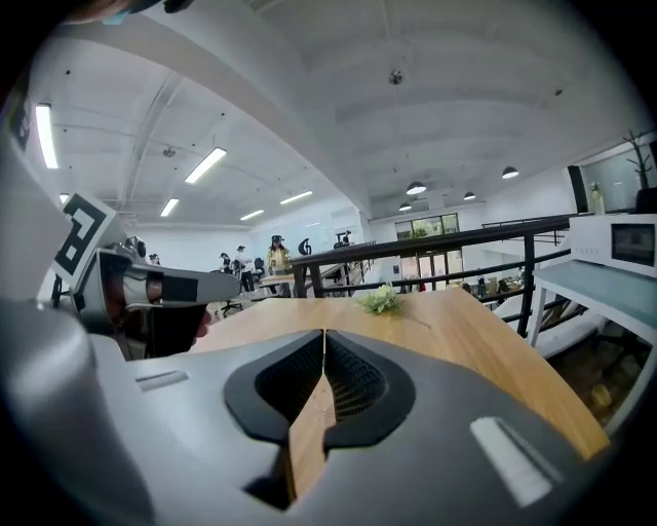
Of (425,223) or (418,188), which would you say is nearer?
(418,188)

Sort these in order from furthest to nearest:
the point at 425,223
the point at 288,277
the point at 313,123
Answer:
the point at 425,223
the point at 288,277
the point at 313,123

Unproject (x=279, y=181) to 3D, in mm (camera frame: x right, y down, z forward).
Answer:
(-1685, -2700, 5017)

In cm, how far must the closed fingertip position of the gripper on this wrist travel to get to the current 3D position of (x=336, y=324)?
51.3

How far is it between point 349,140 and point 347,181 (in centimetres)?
162.5

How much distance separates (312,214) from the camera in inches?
235.26

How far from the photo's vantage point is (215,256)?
557.1 cm

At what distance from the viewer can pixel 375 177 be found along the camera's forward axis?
17.681ft

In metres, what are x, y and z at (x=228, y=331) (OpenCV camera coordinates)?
(-0.467, 0.346, 0.619)

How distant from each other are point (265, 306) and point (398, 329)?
0.806m

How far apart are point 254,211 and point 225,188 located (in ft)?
6.257

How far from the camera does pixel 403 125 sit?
2855 millimetres

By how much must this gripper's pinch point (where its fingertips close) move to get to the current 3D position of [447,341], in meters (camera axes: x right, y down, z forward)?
(0.327, 0.171, 0.218)

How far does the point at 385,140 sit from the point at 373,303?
4567 mm

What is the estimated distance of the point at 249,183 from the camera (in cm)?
462.2

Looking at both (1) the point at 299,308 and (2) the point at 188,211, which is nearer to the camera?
(1) the point at 299,308

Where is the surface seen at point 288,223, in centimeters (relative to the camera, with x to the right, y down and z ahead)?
(-158.0, -141.3, 616.4)

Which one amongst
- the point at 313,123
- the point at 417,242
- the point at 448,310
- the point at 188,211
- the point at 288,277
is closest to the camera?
the point at 448,310

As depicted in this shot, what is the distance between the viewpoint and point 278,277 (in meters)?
2.189

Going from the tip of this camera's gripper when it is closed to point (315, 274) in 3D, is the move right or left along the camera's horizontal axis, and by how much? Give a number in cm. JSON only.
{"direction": "left", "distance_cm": 7.5}

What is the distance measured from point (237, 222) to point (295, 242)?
2.882 metres

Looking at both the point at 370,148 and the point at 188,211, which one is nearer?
the point at 370,148

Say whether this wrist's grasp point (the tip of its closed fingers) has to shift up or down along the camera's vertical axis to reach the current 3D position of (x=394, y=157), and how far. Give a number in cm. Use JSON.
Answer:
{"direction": "up", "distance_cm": 325.5}

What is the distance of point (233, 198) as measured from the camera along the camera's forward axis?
17.252 feet

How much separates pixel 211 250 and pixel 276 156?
4.513 m

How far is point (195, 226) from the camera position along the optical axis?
4765 mm

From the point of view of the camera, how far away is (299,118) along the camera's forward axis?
1163 millimetres
